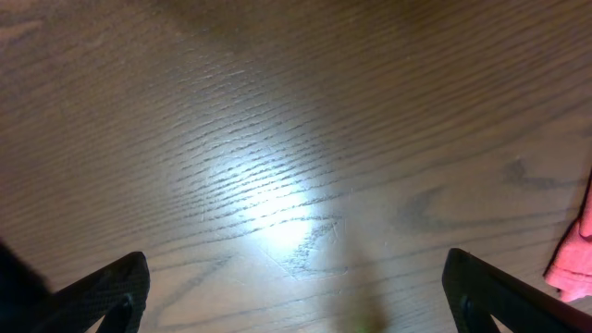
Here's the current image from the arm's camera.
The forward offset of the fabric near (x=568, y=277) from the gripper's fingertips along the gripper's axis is 0.113 m.
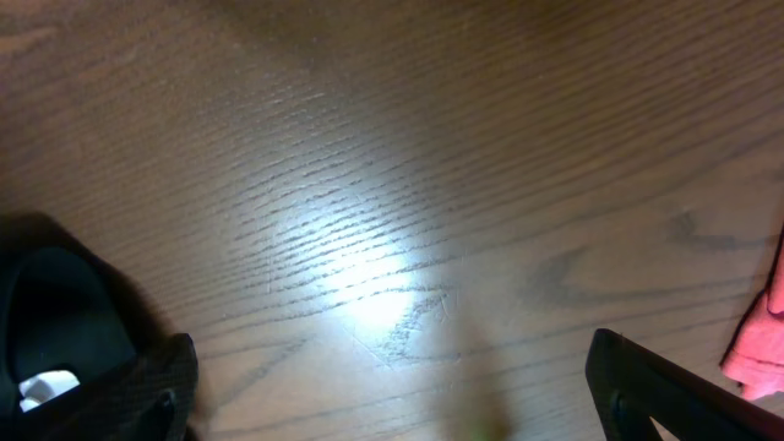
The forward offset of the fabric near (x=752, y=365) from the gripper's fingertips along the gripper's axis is 0.113 m.
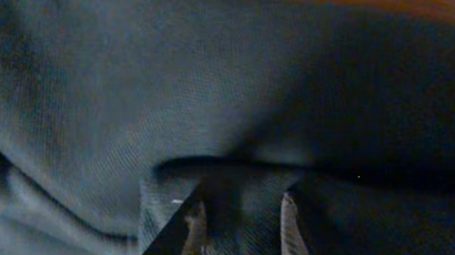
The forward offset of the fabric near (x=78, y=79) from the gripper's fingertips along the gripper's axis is 0.039 m.
